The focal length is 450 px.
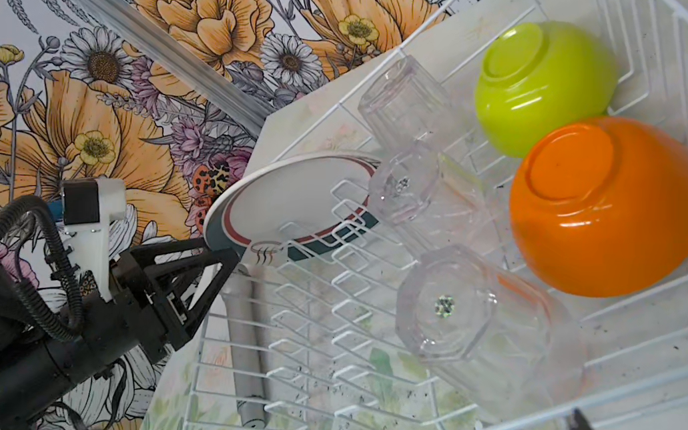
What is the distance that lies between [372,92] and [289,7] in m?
0.362

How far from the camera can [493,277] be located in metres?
0.242

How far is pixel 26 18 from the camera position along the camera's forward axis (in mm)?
723

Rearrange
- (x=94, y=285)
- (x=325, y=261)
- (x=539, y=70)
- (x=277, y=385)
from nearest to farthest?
(x=539, y=70) < (x=94, y=285) < (x=277, y=385) < (x=325, y=261)

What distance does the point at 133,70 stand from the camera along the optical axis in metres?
0.831

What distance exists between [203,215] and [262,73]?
29.0 centimetres

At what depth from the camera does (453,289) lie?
0.254m

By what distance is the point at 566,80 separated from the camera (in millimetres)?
323

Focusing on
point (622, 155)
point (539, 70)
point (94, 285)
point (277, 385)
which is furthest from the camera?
point (277, 385)

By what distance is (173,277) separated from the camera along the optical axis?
36.9 centimetres

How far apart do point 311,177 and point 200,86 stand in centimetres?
60.4

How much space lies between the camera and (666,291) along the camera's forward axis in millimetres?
281

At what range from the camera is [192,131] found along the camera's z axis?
2.944 ft

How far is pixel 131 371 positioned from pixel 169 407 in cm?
14.9

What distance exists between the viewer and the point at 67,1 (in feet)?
2.516

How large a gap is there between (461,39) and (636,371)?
0.407 meters

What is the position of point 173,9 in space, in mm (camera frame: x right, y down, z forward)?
(-306, -345, 784)

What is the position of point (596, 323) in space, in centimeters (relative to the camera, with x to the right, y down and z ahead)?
(16.5, 6.6, 30.1)

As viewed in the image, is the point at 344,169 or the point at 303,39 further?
the point at 303,39

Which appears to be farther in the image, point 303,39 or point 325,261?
point 303,39

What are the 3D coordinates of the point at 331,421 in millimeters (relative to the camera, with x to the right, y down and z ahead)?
(-13, 183, 434)

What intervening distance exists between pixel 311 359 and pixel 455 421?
7.54 inches
